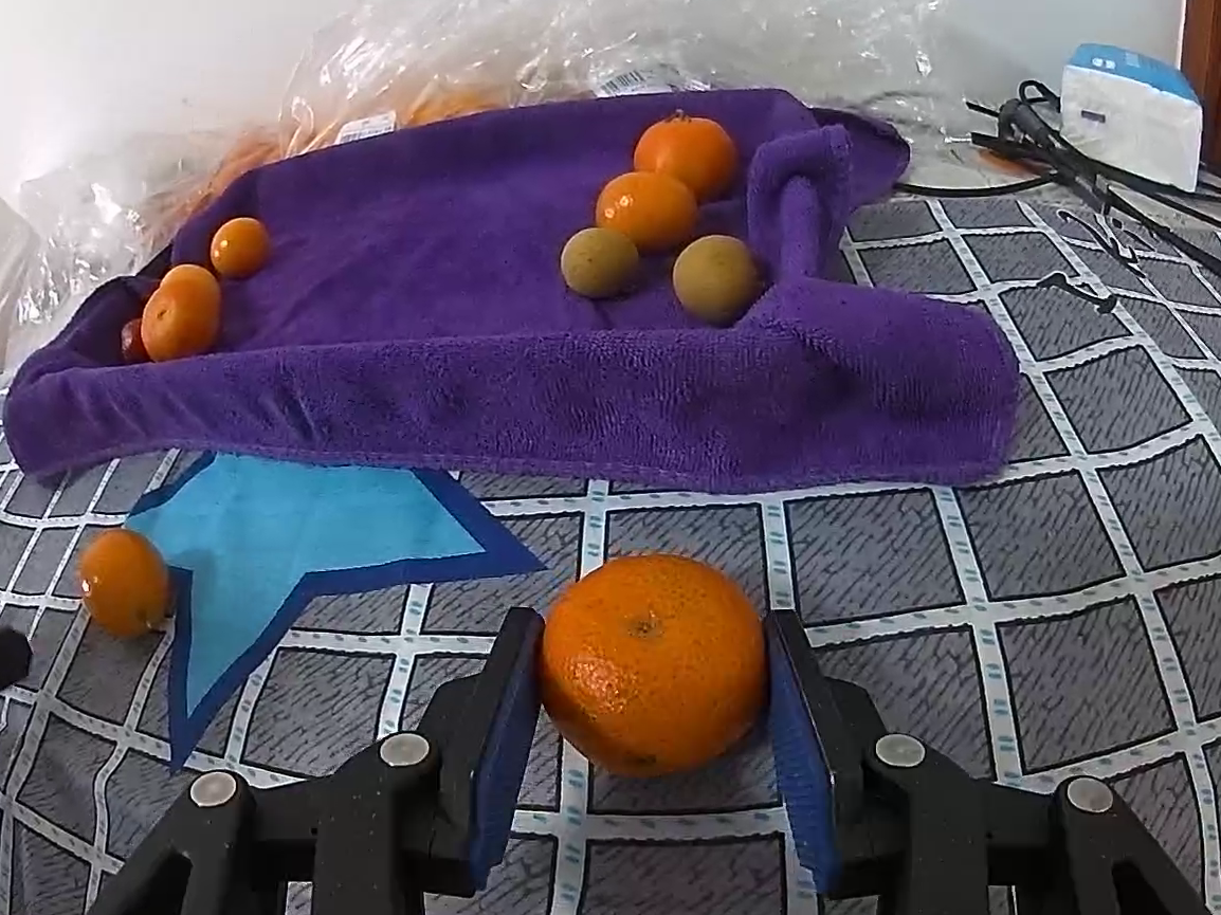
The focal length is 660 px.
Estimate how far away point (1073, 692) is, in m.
0.107
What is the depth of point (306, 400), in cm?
16.7
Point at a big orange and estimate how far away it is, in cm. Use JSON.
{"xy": [653, 664], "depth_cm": 9.9}
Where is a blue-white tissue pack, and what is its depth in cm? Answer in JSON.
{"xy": [1129, 110], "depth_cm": 24.7}
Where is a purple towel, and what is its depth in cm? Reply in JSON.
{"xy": [377, 225], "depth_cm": 29.3}
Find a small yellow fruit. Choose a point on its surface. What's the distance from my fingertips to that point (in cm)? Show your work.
Where the fingertips would meet: pixel (657, 641), depth: about 12.9 cm
Small yellow fruit: pixel (718, 282), depth: about 18.5 cm
Forward = object depth - fingertip depth = 18.5 - 12.9 = 5.6 cm
Right of the fingertips: about 1.8 cm
Down from the fingertips: about -8.8 cm
Total distance = sqrt(forward^2 + right^2 + down^2) = sqrt(5.6^2 + 1.8^2 + (-8.8)^2) = 10.6 cm
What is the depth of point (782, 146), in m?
0.196
